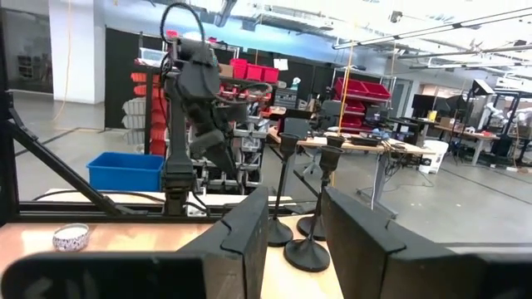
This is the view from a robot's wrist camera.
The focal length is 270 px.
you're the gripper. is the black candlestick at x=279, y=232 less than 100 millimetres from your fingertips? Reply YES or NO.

NO

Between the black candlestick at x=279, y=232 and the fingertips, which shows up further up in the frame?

the fingertips

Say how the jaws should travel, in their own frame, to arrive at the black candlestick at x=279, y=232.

9 millimetres to the right, 216 millimetres down, 260 millimetres forward

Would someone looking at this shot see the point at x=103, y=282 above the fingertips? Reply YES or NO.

NO

